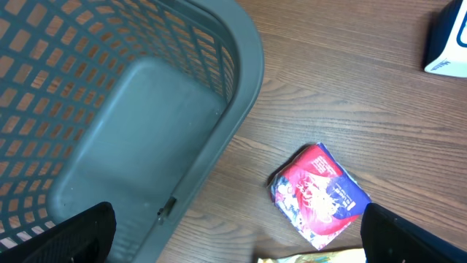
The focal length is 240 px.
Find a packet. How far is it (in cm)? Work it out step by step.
Position in the image: (318, 196)
Edges: (290, 164), (345, 227)
Size in the image = √((345 − 290)² + (227 − 164)²) = 84 px
Actual size ≈ 13.0 cm
Distance from the camera = focal length × actual size ÷ size in the image = 240 × 13.0 ÷ 84 = 37.1 cm
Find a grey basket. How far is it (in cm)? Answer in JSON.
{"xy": [132, 73], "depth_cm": 45.6}
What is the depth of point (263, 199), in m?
0.445
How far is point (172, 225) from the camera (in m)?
0.183
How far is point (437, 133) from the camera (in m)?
0.427
